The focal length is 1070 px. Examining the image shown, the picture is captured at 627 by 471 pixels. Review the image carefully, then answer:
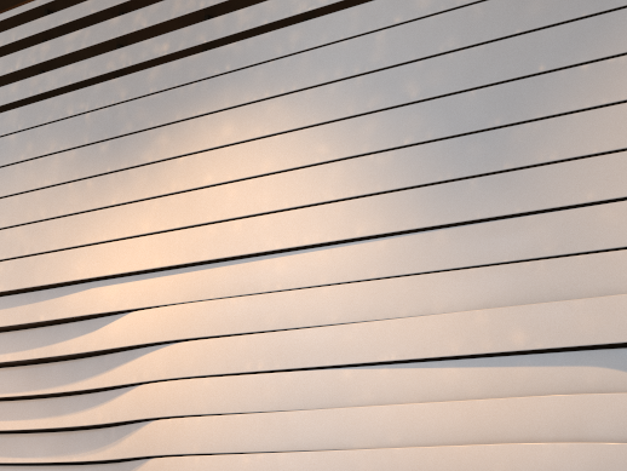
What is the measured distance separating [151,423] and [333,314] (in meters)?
1.12

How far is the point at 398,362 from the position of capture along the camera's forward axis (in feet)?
14.1

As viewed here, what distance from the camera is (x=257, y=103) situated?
5.02 m

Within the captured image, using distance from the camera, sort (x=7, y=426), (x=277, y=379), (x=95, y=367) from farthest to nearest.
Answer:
(x=7, y=426) → (x=95, y=367) → (x=277, y=379)

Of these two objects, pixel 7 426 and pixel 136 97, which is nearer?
pixel 136 97

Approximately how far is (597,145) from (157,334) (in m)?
2.17

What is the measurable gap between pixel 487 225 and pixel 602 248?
1.54ft

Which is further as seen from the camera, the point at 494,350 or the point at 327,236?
the point at 327,236

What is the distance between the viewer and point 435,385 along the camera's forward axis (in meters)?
4.13

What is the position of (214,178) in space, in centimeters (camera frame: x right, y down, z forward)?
(-46, -26, 505)

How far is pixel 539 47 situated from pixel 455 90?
357 millimetres

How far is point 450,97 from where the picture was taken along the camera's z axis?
4.45 metres

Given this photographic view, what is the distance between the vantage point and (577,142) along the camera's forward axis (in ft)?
13.4

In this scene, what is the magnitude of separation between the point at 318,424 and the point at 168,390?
95 cm

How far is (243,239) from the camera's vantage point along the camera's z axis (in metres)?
4.87

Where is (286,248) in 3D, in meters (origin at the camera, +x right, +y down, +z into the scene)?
(-0.12, 0.06, 4.75)

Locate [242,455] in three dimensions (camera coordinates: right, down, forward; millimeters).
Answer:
(-297, 928, 4437)

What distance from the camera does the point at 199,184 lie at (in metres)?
5.10

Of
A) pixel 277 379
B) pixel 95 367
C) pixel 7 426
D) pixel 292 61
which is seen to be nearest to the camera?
pixel 277 379

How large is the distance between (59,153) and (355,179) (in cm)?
188

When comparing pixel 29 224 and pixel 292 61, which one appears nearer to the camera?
pixel 292 61

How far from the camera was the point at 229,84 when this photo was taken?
514 cm

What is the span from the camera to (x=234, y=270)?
4886 millimetres
